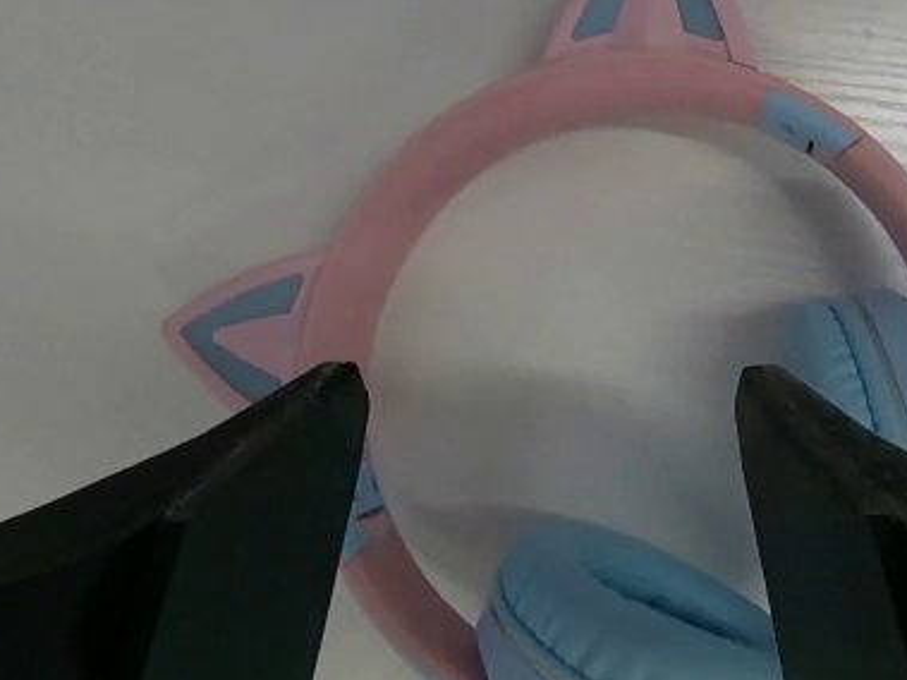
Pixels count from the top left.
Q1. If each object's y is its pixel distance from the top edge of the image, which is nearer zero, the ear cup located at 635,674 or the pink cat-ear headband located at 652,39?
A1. The pink cat-ear headband.

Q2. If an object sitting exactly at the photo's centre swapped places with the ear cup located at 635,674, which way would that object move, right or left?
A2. Right.

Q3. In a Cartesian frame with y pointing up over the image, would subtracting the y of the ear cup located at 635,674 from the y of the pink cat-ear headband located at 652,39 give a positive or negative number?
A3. Positive.

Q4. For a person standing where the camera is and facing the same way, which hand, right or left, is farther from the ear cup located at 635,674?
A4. Left.

